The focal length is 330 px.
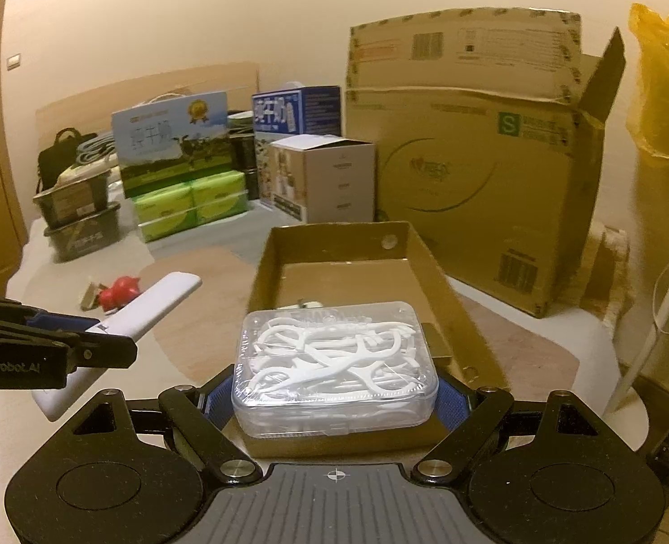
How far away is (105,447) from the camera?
5.2 centimetres

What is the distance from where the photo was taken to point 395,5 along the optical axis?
982 mm

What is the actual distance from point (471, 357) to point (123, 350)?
0.28 m

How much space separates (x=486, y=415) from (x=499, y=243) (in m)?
0.38

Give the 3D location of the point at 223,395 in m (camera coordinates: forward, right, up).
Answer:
(0.107, -0.039, -0.042)

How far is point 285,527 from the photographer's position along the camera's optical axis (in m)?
0.04

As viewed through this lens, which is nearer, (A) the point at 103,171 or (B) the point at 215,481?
(B) the point at 215,481

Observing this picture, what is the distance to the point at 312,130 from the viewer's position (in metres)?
0.58

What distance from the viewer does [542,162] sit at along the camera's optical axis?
1.032 feet

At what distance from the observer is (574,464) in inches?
1.83

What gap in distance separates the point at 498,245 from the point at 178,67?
6.126ft

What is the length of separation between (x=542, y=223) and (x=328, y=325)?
334mm

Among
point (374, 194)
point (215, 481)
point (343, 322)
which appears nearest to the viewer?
point (215, 481)

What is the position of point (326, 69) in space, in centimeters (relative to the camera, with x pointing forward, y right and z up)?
(138.3, -3.8, 95.6)

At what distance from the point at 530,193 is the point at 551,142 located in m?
0.07

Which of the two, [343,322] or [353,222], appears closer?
[343,322]

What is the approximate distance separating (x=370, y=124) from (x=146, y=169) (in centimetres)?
48.3

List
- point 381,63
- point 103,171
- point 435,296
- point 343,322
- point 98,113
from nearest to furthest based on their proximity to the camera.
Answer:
1. point 343,322
2. point 435,296
3. point 381,63
4. point 103,171
5. point 98,113

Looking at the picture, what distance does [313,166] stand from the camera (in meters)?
0.47

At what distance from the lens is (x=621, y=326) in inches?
16.15

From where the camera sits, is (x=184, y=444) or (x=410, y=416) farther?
(x=410, y=416)

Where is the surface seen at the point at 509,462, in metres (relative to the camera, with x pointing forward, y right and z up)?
(0.052, 0.035, -0.037)

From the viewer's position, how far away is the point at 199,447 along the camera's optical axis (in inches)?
2.40
